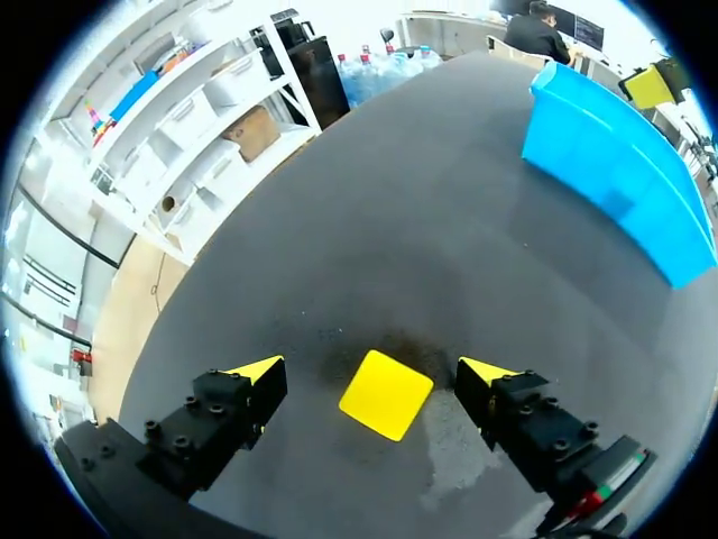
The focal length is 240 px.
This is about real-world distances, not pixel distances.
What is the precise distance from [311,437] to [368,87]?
65.04 inches

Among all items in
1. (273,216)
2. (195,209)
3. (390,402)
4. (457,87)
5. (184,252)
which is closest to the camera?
(390,402)

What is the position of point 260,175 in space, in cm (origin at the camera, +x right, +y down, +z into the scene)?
(-61.3, -55.6, 114.5)

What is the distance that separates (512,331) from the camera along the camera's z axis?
11.3cm

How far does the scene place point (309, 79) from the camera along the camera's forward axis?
101.7 cm

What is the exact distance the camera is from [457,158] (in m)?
0.17

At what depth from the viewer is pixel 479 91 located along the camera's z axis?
21.6 cm

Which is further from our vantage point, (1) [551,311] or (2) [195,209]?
(2) [195,209]

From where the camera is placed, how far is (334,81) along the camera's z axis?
1.14 metres

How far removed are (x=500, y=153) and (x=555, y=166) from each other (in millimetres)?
52

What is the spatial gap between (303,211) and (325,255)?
47 mm

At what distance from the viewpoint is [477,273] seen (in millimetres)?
130

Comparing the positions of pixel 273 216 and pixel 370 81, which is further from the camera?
pixel 370 81

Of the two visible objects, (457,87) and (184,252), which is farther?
(184,252)

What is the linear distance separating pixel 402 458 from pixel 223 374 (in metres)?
0.10

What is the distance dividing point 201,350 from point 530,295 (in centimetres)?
23.6

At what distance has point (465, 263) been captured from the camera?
5.27 inches

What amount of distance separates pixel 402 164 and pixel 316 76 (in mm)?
1450

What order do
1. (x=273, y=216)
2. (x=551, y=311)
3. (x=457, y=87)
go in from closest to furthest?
1. (x=551, y=311)
2. (x=273, y=216)
3. (x=457, y=87)

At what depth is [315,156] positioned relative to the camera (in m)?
0.20

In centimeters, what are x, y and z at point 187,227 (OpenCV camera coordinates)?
(-96.7, -25.1, 96.4)

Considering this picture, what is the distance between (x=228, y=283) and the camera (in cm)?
16.4

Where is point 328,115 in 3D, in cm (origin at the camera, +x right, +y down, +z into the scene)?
(-27.5, -105.1, 128.4)
